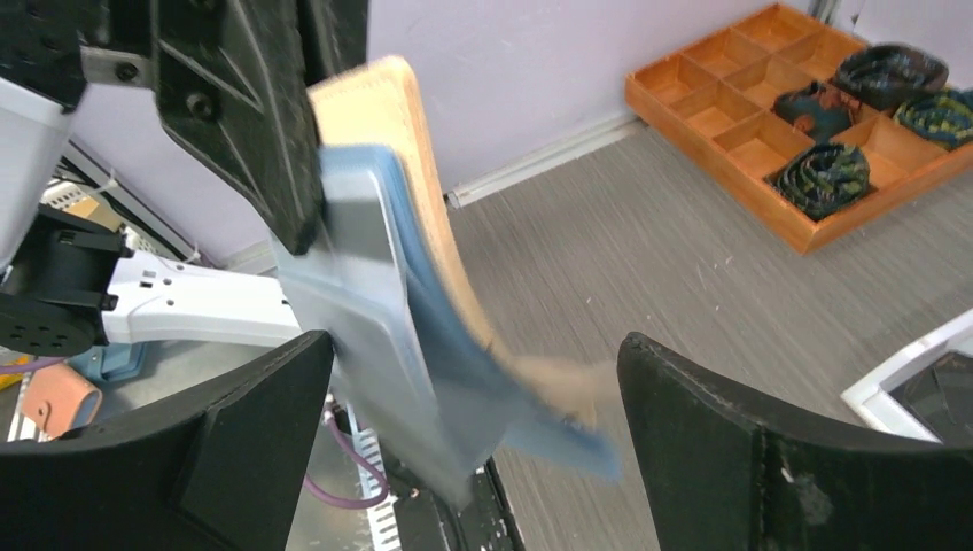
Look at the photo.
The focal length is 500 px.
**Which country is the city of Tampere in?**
Finland

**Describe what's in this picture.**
A wrist-camera view of dark gripper jaws in front of a blurry light blue and tan item, with other robot parts on the left and a wooden compartment tray holding rolled dark items on a grey floor.

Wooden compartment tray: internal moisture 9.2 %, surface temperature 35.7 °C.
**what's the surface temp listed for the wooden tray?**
35.7 °C

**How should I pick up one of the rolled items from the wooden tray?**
Come in from above with the jaws open, close gently around the roll, and lift straight up so it clears the dividers.

